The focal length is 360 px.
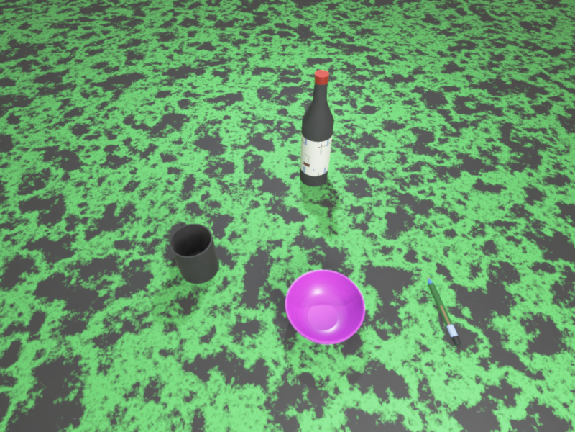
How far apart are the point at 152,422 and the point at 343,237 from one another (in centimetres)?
53.4

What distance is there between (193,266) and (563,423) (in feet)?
2.338

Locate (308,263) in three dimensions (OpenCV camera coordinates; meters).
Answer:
(0.048, 0.108, 0.821)

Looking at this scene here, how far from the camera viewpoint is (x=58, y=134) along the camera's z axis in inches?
44.07

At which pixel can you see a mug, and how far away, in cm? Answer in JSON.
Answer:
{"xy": [194, 245], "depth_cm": 81.6}

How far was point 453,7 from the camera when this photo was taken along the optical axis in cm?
177.6

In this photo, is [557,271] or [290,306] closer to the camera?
[290,306]

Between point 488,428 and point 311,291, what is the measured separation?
0.378 metres

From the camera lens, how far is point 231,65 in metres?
1.397

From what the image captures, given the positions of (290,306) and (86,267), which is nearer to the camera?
(290,306)

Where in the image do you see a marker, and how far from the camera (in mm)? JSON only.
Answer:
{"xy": [443, 313], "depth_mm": 732}

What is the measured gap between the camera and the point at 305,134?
0.865 metres

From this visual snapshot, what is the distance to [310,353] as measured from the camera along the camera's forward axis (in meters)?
0.692

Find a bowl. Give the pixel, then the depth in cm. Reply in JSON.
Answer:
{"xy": [325, 307], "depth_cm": 74.9}

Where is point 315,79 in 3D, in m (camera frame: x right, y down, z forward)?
(0.060, -0.290, 0.775)

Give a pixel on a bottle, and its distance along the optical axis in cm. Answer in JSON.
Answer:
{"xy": [316, 135], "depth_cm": 84.9}

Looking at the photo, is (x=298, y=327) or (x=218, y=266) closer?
(x=298, y=327)

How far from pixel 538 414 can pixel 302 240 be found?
54.2cm

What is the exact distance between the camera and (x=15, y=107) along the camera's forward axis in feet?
3.970

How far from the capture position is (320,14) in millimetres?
1712

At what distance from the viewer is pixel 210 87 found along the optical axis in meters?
1.297
